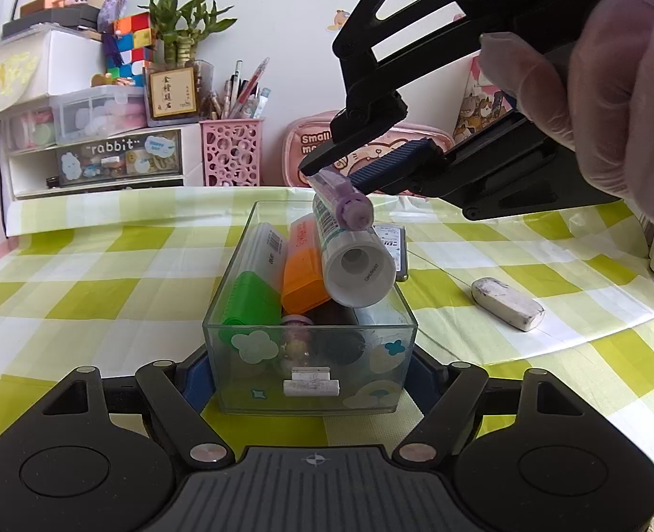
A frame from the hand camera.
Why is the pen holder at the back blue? It isn't blue; it's pink.
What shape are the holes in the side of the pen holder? The holes are rounded.
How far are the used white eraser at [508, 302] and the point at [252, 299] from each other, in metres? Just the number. 0.157
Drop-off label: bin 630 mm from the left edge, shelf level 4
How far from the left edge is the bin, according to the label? 630 mm
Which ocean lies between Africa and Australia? The Indian Ocean lies between Africa and Australia.
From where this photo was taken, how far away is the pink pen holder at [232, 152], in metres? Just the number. 0.405
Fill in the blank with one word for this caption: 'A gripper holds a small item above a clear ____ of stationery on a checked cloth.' Box
